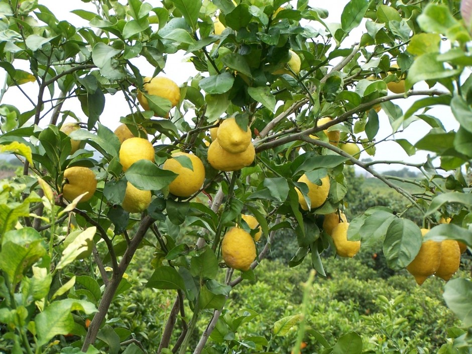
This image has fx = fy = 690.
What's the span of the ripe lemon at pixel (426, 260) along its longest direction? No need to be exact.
9 cm
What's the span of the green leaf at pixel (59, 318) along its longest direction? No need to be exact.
8 cm
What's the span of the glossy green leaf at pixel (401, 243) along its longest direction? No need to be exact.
9 cm
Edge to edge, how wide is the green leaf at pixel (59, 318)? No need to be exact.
5 cm
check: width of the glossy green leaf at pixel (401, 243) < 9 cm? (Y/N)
Y
